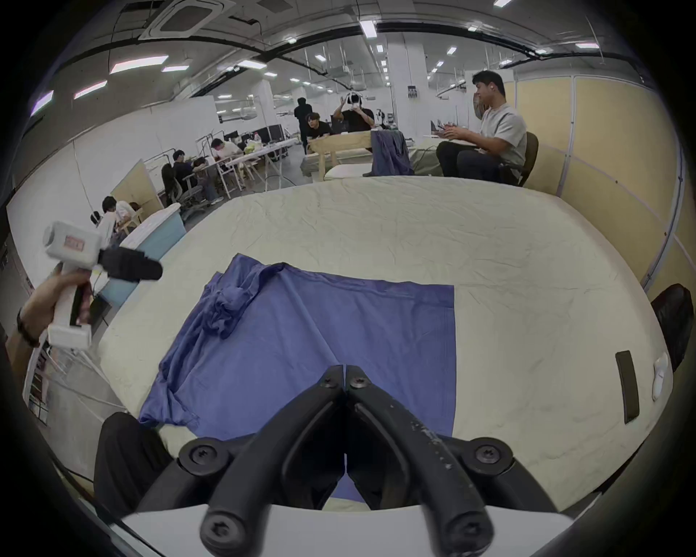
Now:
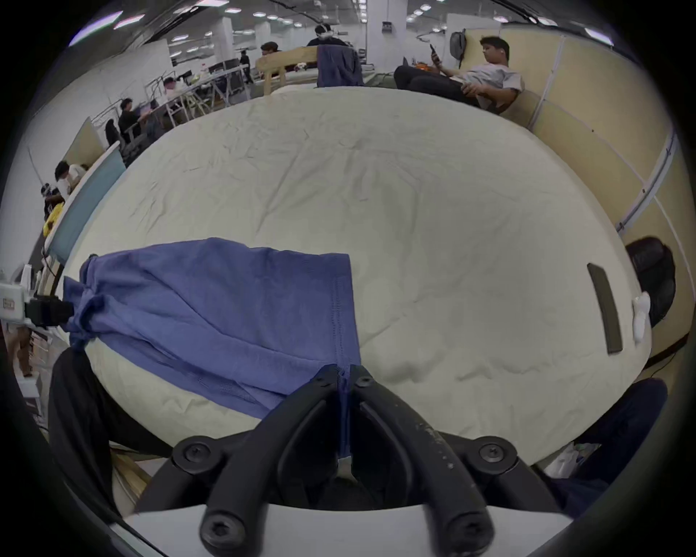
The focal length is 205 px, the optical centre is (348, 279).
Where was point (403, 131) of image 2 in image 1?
[476, 251]
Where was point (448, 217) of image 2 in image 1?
[521, 354]
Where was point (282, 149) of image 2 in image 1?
[379, 276]
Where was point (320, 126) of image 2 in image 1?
[403, 244]
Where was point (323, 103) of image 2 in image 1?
[393, 206]
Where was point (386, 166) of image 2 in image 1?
[473, 304]
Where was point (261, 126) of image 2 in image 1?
[342, 233]
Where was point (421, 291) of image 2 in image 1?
[503, 419]
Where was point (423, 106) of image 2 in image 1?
[479, 205]
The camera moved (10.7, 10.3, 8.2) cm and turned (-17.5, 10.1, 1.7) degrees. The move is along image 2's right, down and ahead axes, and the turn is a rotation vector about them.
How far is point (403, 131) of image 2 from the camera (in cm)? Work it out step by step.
Match in image 1: (476, 251)
Lens distortion: too large to triangulate
Estimated depth ≈ 34.7 cm
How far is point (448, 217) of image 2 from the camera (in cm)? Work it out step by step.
Match in image 1: (521, 354)
Lens distortion: too large to triangulate
Estimated depth ≈ 22.0 cm
